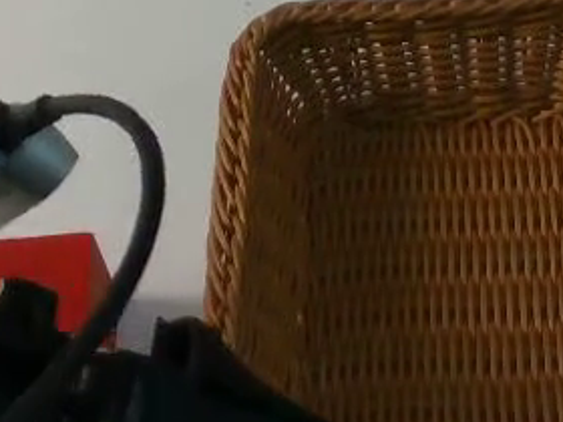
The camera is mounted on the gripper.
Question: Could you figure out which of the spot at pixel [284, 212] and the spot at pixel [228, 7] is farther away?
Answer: the spot at pixel [228, 7]

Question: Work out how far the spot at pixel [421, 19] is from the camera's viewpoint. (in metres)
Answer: 0.562 m

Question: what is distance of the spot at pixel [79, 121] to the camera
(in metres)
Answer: 0.633 m

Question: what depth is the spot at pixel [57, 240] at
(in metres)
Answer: 0.521 m

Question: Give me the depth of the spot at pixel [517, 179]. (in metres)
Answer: 0.567 m

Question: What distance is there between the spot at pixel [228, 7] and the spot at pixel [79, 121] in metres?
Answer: 0.107 m

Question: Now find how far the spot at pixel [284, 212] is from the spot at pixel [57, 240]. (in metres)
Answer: 0.098 m

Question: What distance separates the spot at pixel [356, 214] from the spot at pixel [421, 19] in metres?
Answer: 0.095 m

